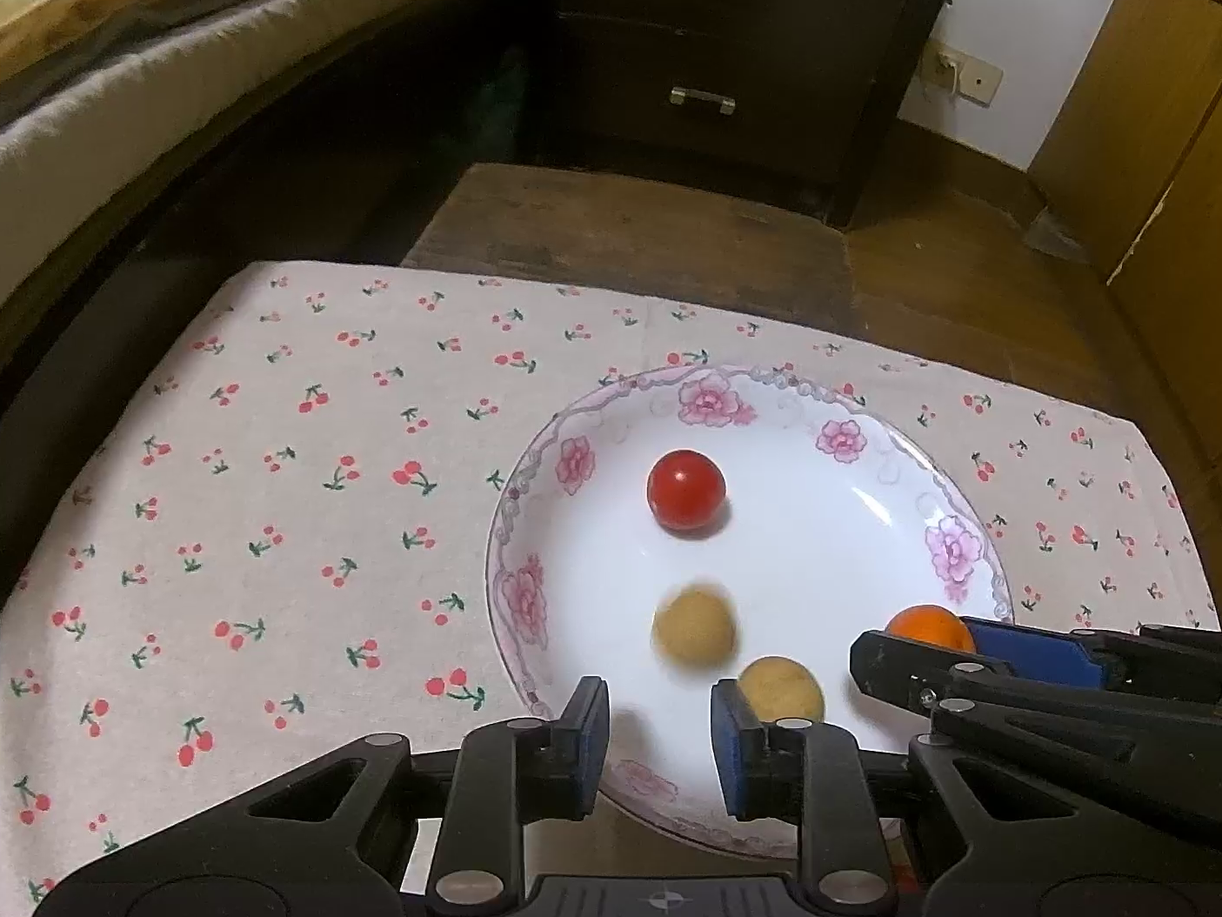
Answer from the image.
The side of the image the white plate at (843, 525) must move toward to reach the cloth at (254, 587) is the left.
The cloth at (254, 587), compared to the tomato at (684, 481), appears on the left side in the image.
